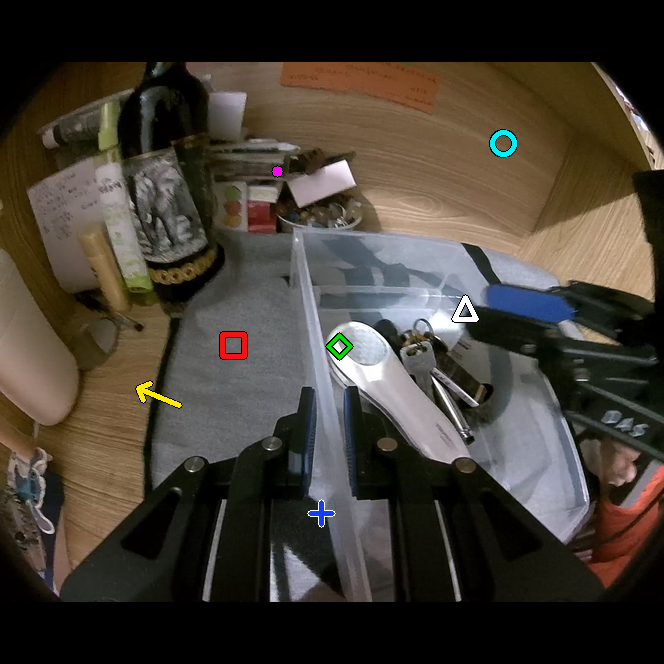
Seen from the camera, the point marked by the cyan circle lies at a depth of twenty-six centimetres.
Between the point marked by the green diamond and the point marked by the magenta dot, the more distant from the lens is the point marked by the magenta dot.
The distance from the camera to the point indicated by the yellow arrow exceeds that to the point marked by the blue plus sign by four centimetres.
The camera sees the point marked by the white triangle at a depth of twenty-two centimetres.
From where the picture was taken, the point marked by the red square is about twenty centimetres away.
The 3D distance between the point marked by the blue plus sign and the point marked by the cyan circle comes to fifty-three centimetres.
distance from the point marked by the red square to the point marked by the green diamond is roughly nine centimetres
